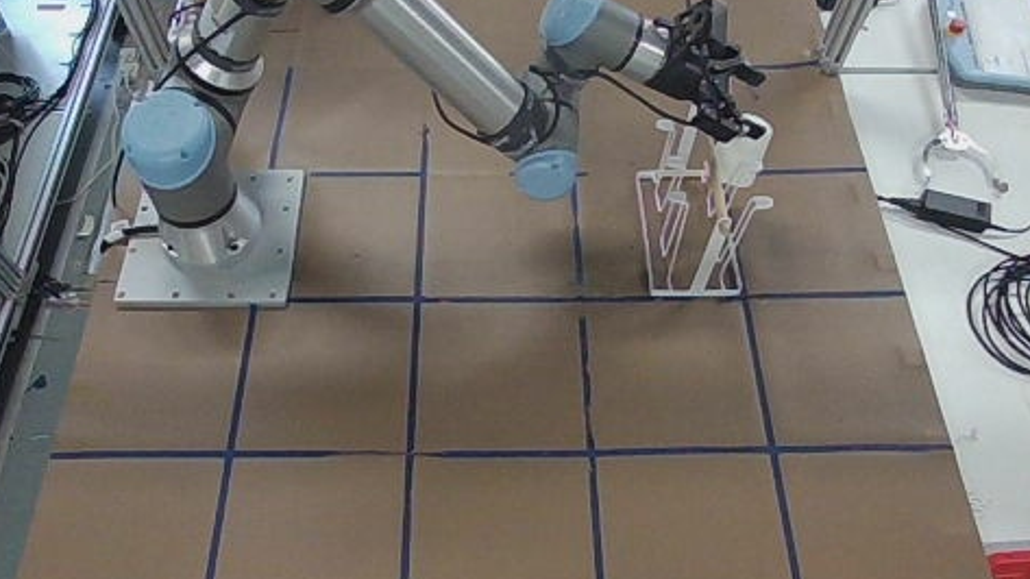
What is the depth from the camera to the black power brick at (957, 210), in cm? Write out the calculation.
Physical size ~ 12.3 cm
Edges: (920, 200), (994, 219)
Size in pixels = sqrt((994 - 920)**2 + (219 - 200)**2) = 76 px
Focal length ~ 800 px
Distance = focal length * physical size / size in pixels = 800 * 12.3 / 76 = 129.5 cm
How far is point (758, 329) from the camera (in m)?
1.150
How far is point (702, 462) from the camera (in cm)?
105.3
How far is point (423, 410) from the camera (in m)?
1.093
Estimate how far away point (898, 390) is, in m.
1.098
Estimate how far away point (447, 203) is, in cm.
126.9
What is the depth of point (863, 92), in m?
1.488
